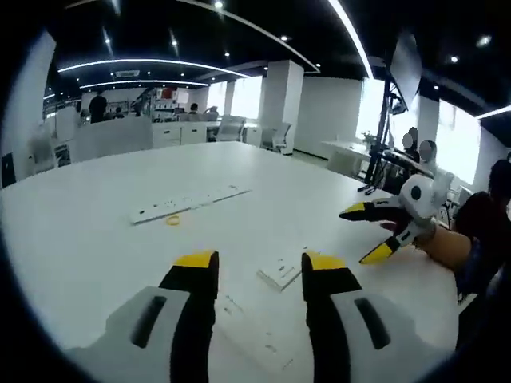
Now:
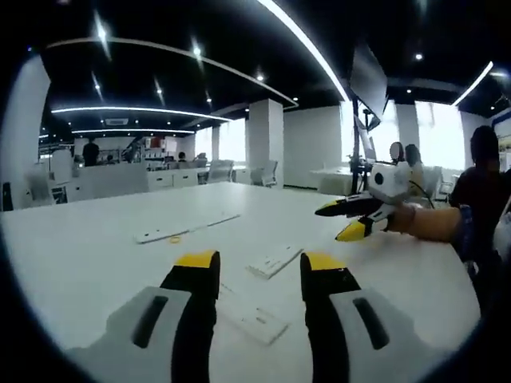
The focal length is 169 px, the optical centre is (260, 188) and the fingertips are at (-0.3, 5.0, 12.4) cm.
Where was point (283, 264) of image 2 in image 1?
[295, 272]
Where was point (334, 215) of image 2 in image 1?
[357, 219]
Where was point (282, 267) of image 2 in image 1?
[296, 276]
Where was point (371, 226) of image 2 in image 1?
[396, 250]
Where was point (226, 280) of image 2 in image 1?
[233, 292]
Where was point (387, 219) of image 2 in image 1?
[413, 241]
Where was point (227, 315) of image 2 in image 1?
[235, 339]
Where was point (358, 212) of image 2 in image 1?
[383, 218]
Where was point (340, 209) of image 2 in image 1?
[365, 214]
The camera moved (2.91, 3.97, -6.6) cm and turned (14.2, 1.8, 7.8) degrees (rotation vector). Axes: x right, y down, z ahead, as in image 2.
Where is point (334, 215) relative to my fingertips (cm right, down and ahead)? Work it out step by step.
Match in image 1: (357, 219)
Lens distortion: large, but it has little effect on this depth
Corrected for the turn = (357, 219) rotated by (-14.2, -1.8, -7.8) degrees = (363, 250)
Shift in y = 250 - 215 = 35 px
Pixels from centre = 250 - 188 = 62 px
Depth = (focal length * move down - pixels from centre * move ahead) / shift = (169 * 3.97 - 62 * (-6.6)) / 35 = (670.93 - (-409.2)) / 35 = 1080.13 / 35 = 30.9 cm
Right of the camera: about 14.6 cm
Down from the camera: about 5.3 cm
Offset = (right, down, depth) - fingertips = (14.6, 5.3, 30.9) - (-0.3, 5.0, 12.4) = (14.9, 0.3, 18.5) cm
Would the fingertips close on that exact spot? no
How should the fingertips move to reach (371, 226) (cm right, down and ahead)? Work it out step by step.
Match in image 1: (396, 250)
Lens distortion: too large to triangulate
Estimated depth: about 22.9 cm
Right of the camera: about 18.3 cm
Down from the camera: about 6.2 cm
Offset = (right, down, depth) - fingertips = (18.3, 6.2, 22.9) - (-0.3, 5.0, 12.4) = (18.6, 1.2, 10.5) cm
Would the fingertips close on that exact spot? no
